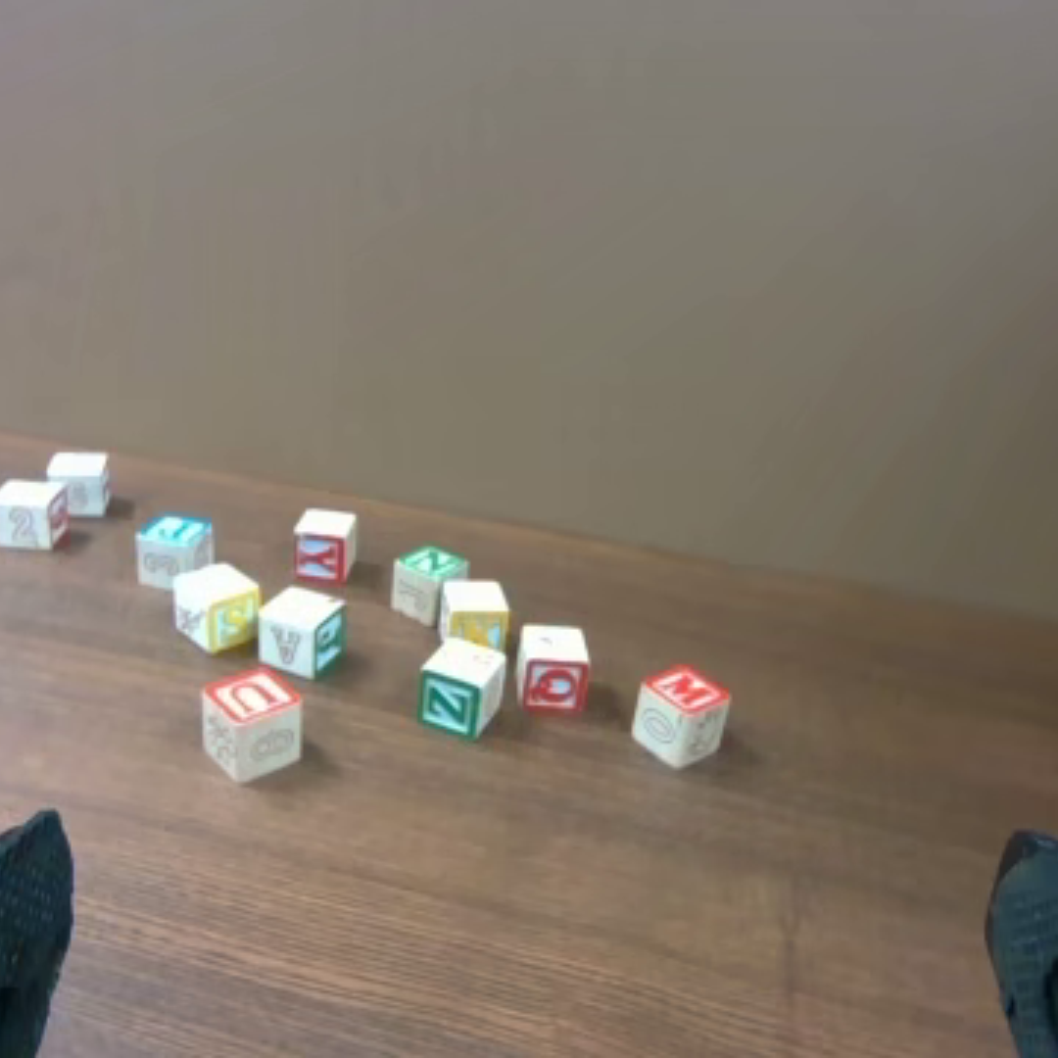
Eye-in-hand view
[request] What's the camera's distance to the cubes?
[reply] 376 mm.
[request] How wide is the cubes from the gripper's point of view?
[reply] 38 mm.
